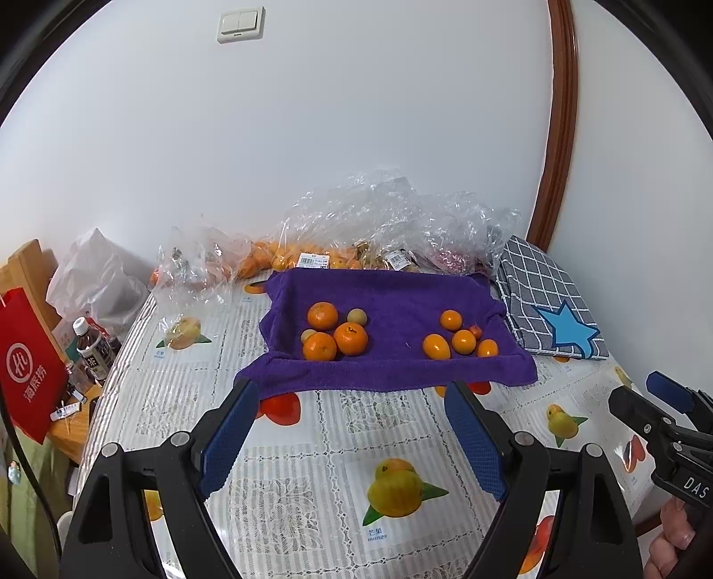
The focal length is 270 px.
i need the depth for the smooth orange fruit at [350, 336]
Answer: roughly 33.3 cm
i need the depth for the purple towel
Answer: roughly 44.8 cm
i need the depth for the blue star
Answer: roughly 39.5 cm
The smooth orange fruit at [350, 336] — how wide is it in reality?
Answer: roughly 3.9 cm
